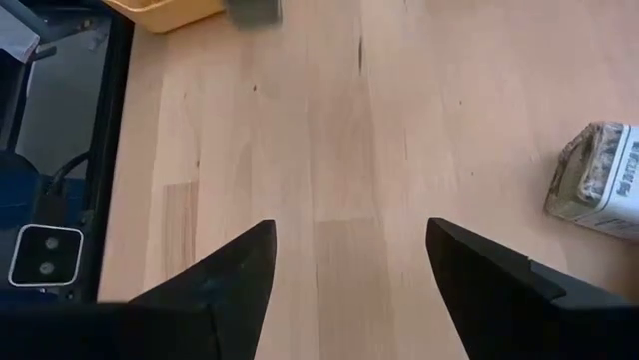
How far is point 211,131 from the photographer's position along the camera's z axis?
269 millimetres

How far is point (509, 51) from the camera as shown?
21.1cm

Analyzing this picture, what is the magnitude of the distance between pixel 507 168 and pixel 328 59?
5.85 inches

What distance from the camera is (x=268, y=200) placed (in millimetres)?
236

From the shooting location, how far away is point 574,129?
0.19 metres

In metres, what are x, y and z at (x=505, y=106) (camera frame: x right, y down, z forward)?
(0.119, -0.046, 0.202)

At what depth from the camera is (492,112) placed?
20.4 cm

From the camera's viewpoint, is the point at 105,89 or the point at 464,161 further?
the point at 105,89

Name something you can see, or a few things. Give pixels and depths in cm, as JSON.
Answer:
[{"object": "white-labelled tin", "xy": [599, 180], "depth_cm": 14.2}]

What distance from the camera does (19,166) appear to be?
0.26 m

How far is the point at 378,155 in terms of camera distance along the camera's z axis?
0.720 ft

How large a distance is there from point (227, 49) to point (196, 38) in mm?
41

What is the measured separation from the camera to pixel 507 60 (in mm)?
209

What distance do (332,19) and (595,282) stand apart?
0.24 m

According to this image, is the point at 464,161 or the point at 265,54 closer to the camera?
the point at 464,161

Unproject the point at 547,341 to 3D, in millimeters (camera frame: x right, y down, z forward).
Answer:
(41, 28, 57)

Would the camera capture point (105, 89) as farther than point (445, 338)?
Yes

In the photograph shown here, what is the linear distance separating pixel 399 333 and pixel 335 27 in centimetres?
22.5
